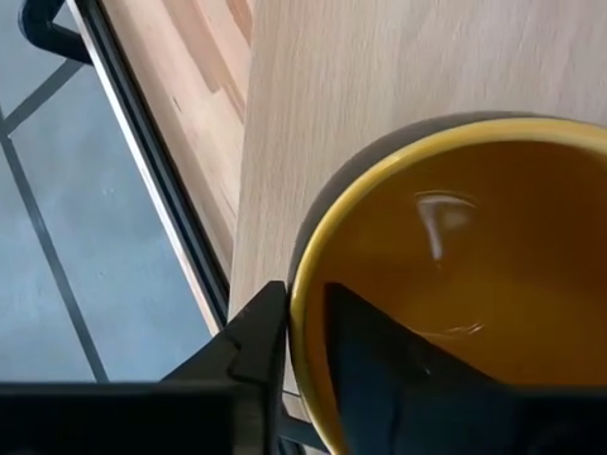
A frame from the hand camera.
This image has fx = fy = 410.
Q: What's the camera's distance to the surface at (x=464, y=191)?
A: Seen from the camera, the surface at (x=464, y=191) lies at a depth of 14.8 cm.
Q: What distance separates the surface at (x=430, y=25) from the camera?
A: Measured from the camera, the surface at (x=430, y=25) is 19.2 cm away.
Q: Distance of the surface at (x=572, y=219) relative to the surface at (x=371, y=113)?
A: The direct distance between the surface at (x=371, y=113) and the surface at (x=572, y=219) works out to 9.9 cm.
